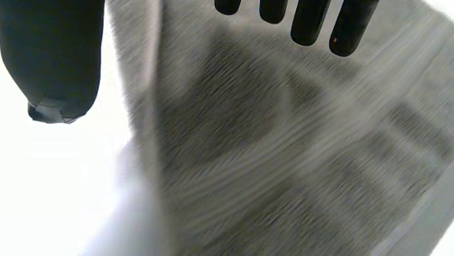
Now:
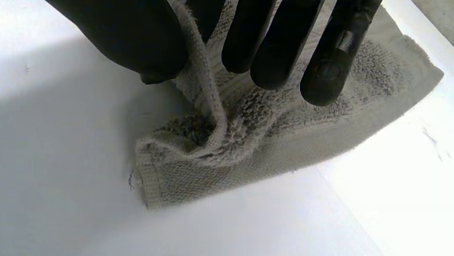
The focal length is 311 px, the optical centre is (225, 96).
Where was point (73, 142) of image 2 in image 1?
[345, 129]
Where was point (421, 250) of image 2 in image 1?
out of view
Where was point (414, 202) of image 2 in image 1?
out of view
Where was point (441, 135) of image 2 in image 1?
out of view
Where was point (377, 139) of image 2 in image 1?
out of view
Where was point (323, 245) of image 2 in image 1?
out of view
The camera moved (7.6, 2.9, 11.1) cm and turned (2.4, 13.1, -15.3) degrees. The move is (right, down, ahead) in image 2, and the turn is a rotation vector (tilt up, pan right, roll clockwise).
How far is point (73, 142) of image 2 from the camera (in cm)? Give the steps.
Match in image 1: (345, 129)
Lens distortion: small
With the camera's turn undone = (345, 129) rotated by (-2.4, -13.1, 15.3) degrees = (256, 160)
Shift in x = 256 - 73 = 183 px
Pixels from centre = 256 - 225 = 31 px
Depth = (focal length × move right - pixels from centre × move ahead) / shift = (311 × 7.6 - 31 × 11.1) / 183 = (2363.6 - 344.1) / 183 = 2019.5 / 183 = 11.0 cm
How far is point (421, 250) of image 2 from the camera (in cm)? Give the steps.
Match in image 1: out of view, so can't triangulate
Depth ≈ 18.3 cm
